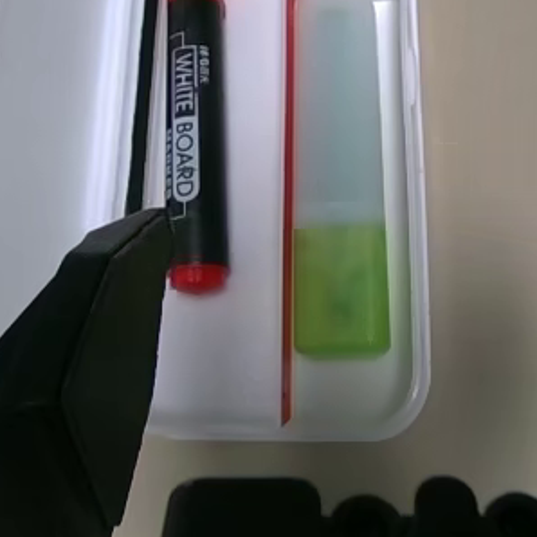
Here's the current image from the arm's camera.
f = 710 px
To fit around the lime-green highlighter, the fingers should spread 2.5 centimeters.
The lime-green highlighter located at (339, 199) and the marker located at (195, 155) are 4.4 centimeters apart.
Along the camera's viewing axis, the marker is 20.6 centimeters out.
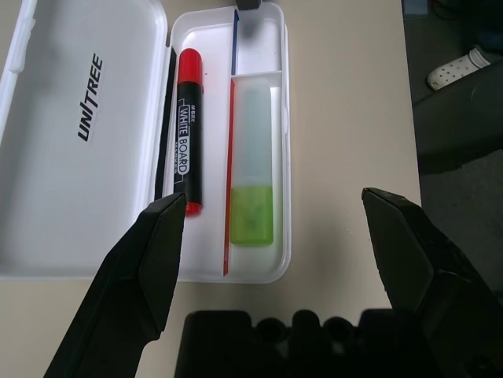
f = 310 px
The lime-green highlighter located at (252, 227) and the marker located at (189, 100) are 9.8 centimeters apart.
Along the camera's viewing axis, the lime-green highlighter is 18.3 centimeters out.
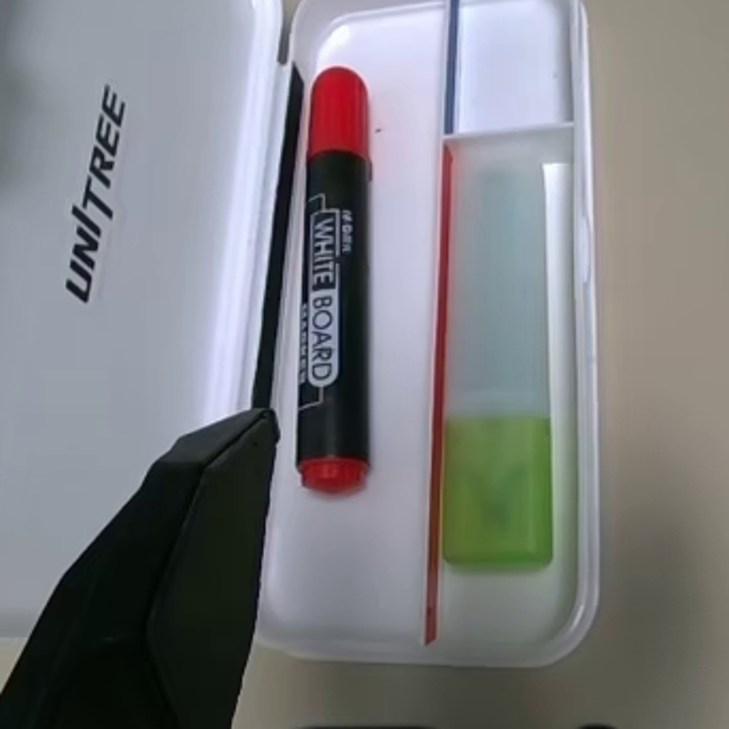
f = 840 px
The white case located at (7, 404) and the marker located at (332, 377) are 7.3 centimeters apart.
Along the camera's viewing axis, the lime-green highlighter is 20.5 centimeters out.
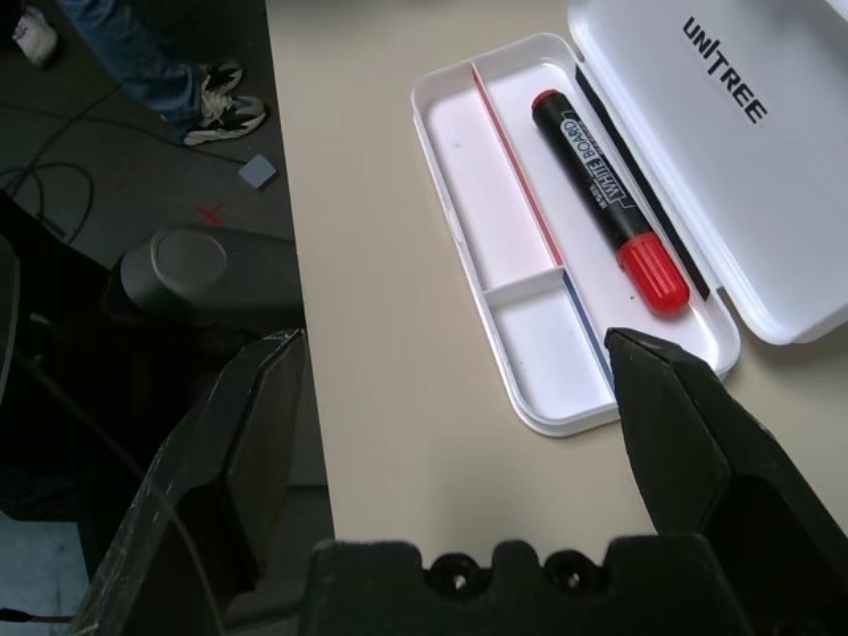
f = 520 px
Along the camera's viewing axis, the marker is 20.8 centimeters out.
